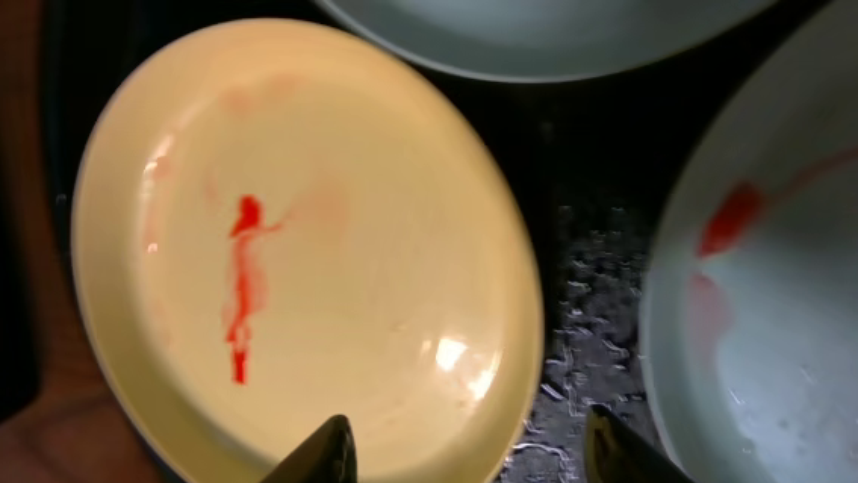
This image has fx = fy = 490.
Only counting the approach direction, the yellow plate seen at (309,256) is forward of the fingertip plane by 4in.
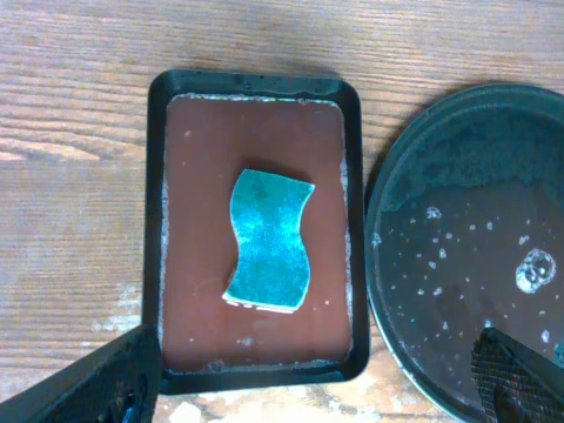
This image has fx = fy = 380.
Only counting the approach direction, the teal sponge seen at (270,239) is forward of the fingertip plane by 9in.
